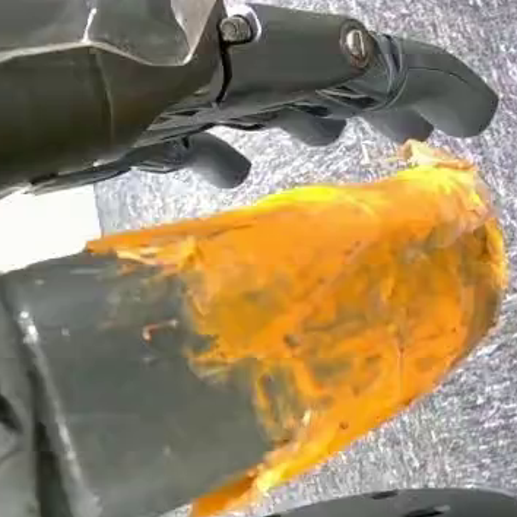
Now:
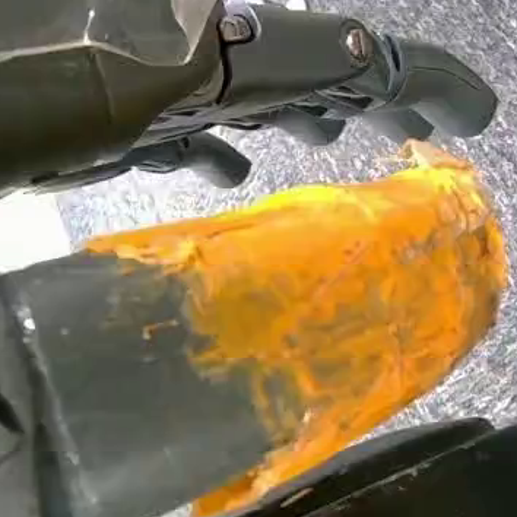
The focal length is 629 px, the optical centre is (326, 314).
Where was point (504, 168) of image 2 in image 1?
out of view
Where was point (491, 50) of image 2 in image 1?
out of view
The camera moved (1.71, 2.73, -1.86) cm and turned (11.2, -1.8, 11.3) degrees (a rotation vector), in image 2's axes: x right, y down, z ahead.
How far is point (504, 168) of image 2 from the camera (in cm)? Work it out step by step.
Same point in image 1: out of view, so can't triangulate
Depth by eye: about 51.8 cm
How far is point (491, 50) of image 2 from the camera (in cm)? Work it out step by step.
Same point in image 1: out of view, so can't triangulate
Depth by eye: about 51.8 cm
